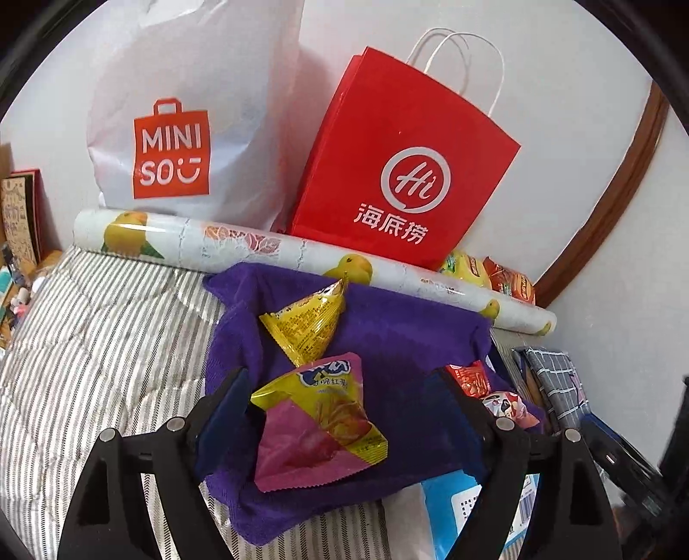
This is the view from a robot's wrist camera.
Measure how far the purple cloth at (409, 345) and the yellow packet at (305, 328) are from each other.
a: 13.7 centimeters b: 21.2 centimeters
a
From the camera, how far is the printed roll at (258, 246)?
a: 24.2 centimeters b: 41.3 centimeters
a
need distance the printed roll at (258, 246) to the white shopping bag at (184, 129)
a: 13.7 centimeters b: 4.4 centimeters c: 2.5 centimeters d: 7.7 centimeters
a
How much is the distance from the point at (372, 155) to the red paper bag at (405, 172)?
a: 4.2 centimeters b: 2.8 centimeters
a
